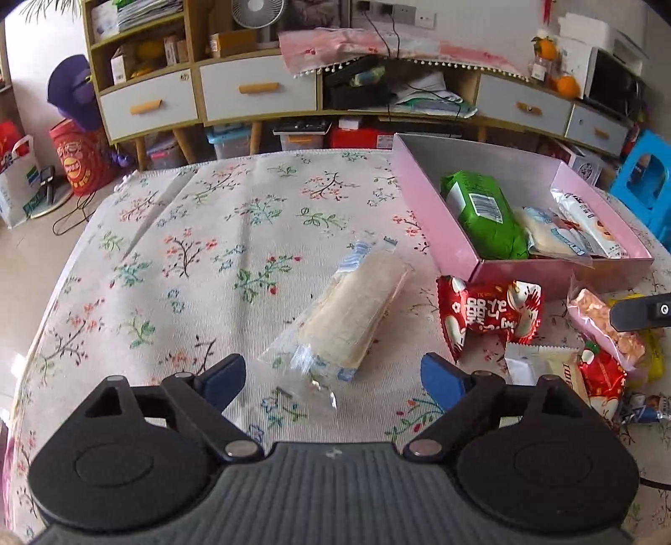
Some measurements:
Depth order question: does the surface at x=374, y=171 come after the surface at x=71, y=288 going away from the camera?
yep
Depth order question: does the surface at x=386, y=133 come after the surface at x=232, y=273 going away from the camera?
yep
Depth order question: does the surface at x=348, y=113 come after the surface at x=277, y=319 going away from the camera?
yep
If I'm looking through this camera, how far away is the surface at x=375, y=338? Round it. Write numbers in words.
eighteen centimetres
